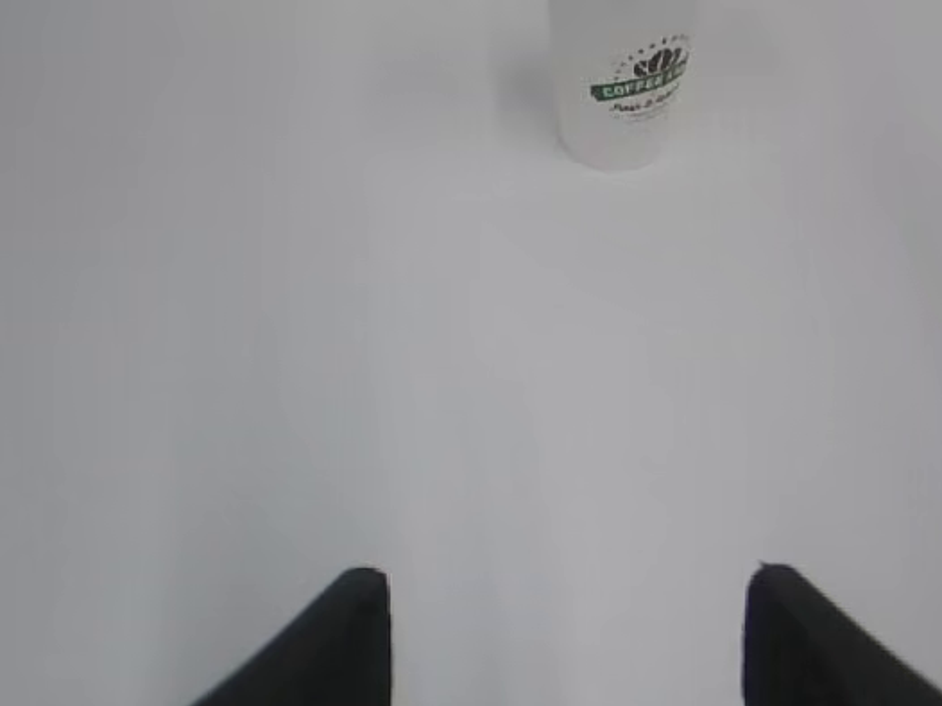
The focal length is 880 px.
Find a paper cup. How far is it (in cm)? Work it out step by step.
Position in the image: (620, 52)
Edges: (556, 85), (679, 85)
Apparent size = 679 - 556 = 123 px
Real size: about 6.2 cm
Distance = focal length * real size / apparent size = 880 * 6.2 / 123 = 44.4 cm
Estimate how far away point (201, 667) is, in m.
0.34
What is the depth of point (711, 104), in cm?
51.3
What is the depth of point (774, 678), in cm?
10.6
